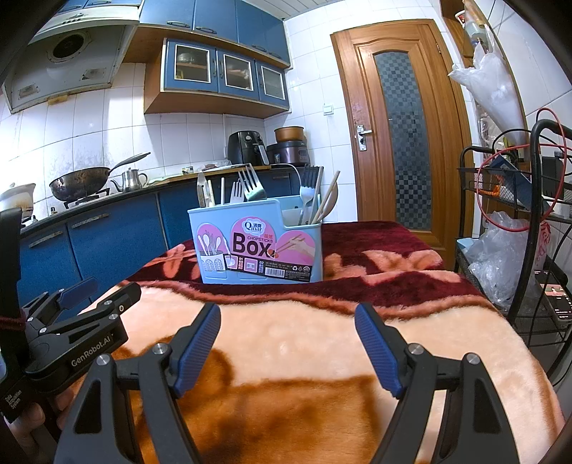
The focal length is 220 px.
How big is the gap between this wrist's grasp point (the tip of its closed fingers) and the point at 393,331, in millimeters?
65

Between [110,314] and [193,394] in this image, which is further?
[193,394]

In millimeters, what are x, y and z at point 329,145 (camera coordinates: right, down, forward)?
(322, -778, 1514)

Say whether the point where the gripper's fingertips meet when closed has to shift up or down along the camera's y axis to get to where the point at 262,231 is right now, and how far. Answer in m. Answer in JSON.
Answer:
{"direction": "up", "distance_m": 0.057}

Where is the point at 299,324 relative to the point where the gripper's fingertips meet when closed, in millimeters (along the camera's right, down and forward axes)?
(12, 38, 74)

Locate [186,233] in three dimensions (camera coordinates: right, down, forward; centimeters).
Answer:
(-41.4, -6.1, 84.0)

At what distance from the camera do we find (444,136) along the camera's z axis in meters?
0.980

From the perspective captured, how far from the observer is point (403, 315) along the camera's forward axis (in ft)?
0.613

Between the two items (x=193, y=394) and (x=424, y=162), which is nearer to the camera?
(x=193, y=394)

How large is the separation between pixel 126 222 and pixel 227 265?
0.602 meters

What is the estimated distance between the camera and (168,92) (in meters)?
0.806

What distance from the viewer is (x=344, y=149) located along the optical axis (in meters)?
1.452

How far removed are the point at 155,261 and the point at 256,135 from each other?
116.3cm

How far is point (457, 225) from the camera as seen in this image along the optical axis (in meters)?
1.107

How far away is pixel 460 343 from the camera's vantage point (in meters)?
0.130

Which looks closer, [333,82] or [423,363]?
[423,363]

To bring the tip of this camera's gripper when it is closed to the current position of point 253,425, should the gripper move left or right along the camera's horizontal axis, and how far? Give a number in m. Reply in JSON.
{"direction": "left", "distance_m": 0.022}

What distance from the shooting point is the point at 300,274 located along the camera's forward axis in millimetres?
288

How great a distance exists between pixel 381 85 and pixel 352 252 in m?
1.388

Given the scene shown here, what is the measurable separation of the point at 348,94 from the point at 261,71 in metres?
0.671

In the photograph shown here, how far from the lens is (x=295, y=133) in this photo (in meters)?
1.443

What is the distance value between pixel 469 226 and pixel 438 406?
1482mm

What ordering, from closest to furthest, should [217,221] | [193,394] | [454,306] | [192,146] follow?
[193,394], [454,306], [217,221], [192,146]

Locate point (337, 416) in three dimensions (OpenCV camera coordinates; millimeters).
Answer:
(31, 104, 103)

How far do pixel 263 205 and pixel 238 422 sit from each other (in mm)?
232

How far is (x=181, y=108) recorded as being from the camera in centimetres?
107.9

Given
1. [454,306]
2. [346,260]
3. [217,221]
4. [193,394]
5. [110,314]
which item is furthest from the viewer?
[346,260]
